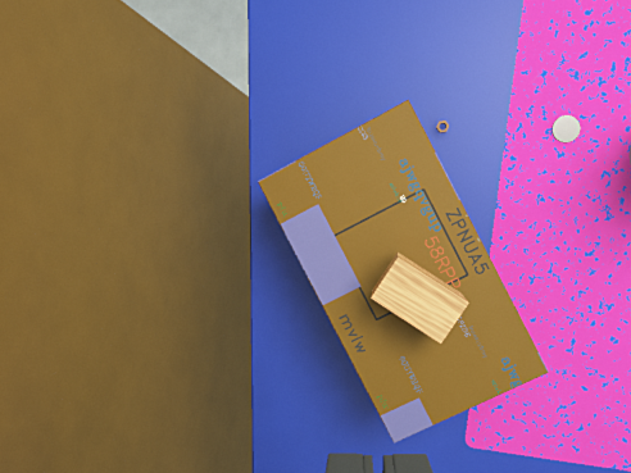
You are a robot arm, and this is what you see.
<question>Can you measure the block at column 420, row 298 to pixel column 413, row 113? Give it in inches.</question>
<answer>5.3</answer>
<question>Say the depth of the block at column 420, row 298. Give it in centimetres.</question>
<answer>36.8</answer>
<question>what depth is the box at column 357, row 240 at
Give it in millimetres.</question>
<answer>415</answer>
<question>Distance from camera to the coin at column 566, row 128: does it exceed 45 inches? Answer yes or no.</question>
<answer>No</answer>
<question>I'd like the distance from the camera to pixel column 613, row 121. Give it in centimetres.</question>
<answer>47.0</answer>
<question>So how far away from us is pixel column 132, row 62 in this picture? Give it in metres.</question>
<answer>0.608</answer>
